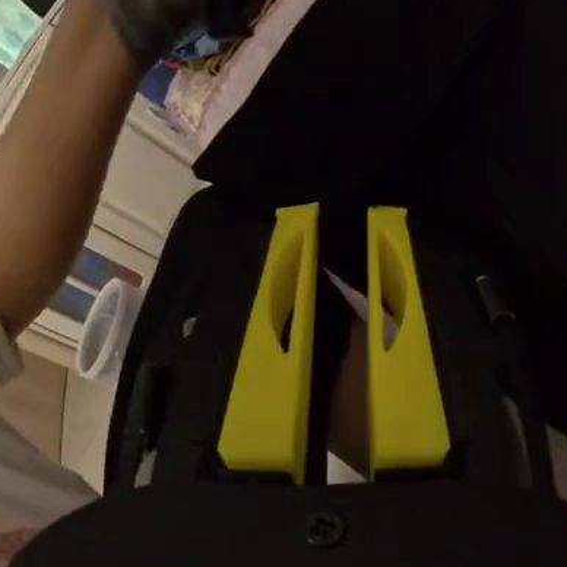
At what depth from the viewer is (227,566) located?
48mm

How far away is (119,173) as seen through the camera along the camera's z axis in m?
1.628

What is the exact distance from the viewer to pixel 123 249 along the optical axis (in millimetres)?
1837

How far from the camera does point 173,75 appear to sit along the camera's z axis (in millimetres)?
1057

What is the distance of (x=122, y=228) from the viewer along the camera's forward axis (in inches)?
70.00

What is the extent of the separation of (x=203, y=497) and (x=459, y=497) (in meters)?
0.035

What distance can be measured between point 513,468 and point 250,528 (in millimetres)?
42

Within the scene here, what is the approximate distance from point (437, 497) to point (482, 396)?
0.024 m

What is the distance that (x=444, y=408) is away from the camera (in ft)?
0.224

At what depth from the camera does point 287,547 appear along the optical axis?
49 mm

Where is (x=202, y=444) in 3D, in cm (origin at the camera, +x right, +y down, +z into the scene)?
(-1.4, 2.7, 6.8)

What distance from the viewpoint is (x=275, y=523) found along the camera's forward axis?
0.052m

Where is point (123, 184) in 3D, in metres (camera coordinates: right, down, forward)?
(-0.689, -0.395, 1.666)

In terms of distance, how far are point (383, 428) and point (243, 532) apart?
0.029 meters

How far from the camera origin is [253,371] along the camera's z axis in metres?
0.078

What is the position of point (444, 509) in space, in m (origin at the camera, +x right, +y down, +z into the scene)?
(0.021, 0.032, 0.050)
